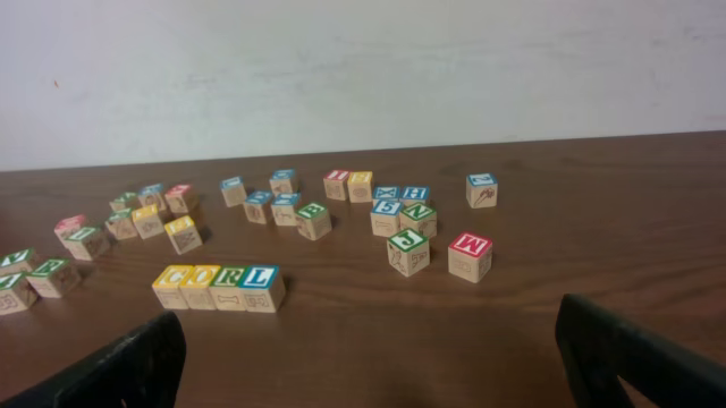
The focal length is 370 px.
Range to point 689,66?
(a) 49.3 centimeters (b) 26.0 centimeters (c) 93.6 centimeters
a

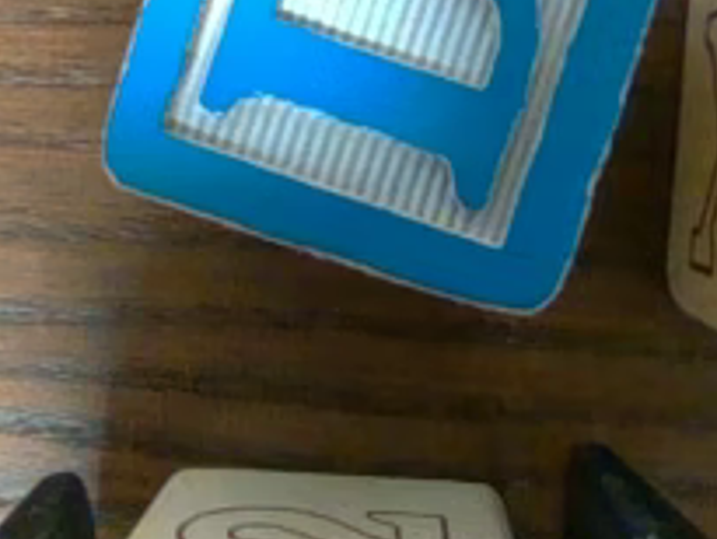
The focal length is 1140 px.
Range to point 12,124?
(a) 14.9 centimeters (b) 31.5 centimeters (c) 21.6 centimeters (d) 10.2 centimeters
d

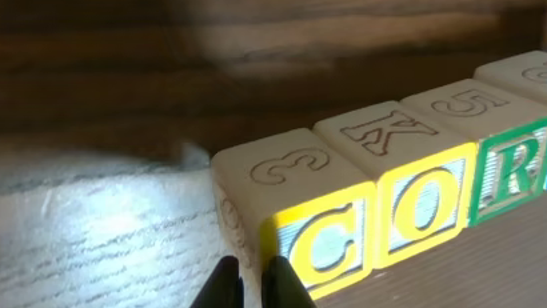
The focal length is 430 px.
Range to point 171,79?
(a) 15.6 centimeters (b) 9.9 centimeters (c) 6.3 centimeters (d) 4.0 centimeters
b

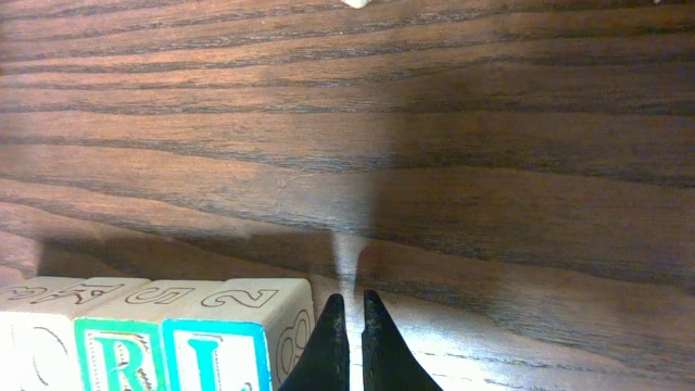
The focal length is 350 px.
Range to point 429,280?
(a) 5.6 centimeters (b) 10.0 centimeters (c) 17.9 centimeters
b

